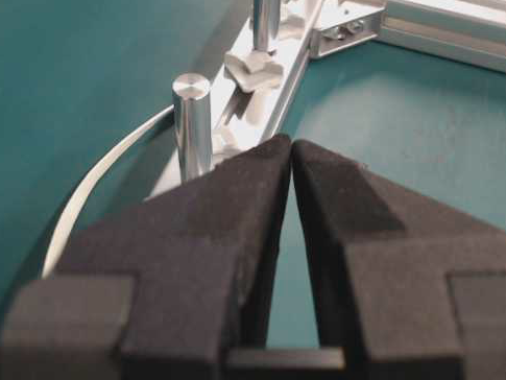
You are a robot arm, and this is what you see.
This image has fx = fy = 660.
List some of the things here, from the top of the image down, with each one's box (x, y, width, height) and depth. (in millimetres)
- silver metal cylinder: [172, 73, 41, 110], 207 mm
- white strap: [42, 105, 131, 173], 267 mm

